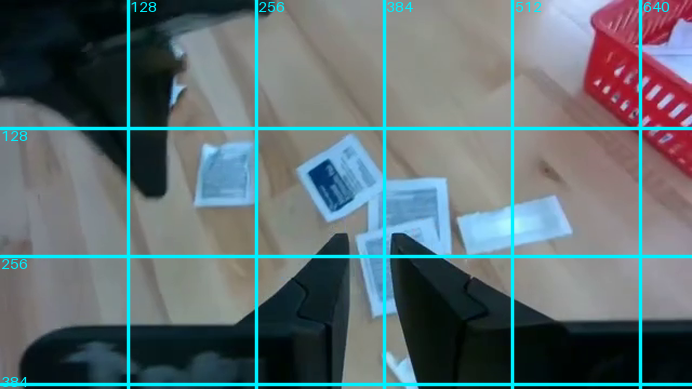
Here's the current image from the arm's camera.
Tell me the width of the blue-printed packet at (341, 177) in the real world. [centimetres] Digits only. 4.9
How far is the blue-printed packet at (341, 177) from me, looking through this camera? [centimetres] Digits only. 24.3
